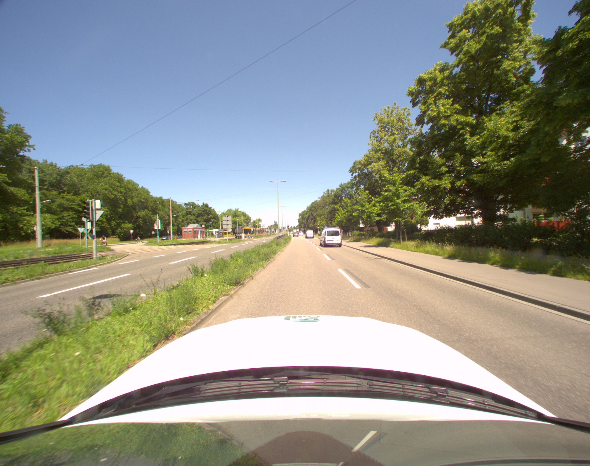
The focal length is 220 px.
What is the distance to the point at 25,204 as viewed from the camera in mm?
35426

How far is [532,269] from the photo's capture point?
6.93 m

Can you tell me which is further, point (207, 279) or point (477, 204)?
point (477, 204)

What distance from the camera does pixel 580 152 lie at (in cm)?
1414

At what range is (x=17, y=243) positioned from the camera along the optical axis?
1326 inches

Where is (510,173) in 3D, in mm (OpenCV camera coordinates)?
(12280, -3319, 12832)

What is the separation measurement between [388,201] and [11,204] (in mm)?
58054

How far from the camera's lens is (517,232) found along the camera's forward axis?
37.6 feet

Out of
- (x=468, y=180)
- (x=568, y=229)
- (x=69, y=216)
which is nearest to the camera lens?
(x=568, y=229)

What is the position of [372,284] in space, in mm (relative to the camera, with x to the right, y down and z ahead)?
(2059, 1485, 6232)

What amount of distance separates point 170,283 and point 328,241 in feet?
49.9

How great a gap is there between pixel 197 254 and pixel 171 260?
389cm

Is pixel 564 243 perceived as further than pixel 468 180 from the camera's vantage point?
No

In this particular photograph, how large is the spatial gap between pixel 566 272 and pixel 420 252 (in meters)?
6.91

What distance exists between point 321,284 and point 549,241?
37.4ft

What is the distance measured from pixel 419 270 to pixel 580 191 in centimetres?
711

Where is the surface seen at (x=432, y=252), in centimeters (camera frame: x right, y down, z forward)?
(732, 111, 1209)

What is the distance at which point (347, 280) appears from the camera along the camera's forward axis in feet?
22.4

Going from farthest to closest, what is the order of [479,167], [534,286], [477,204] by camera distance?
[477,204]
[479,167]
[534,286]

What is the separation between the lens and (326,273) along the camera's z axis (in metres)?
8.00

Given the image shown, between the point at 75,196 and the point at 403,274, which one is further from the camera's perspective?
the point at 75,196

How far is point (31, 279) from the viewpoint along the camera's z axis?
28.4 ft

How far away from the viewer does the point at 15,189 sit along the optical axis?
3415 centimetres
